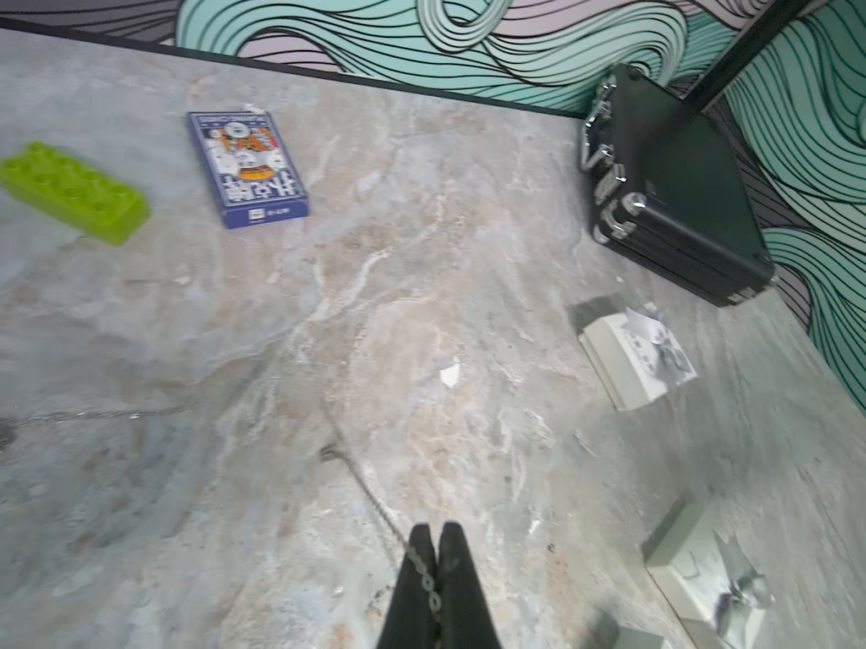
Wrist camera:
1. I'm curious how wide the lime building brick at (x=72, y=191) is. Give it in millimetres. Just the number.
36
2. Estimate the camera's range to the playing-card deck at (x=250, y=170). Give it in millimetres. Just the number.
271
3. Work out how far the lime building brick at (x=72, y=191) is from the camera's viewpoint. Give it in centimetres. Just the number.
22
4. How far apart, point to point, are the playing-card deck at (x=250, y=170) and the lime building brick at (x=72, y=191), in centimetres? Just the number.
10
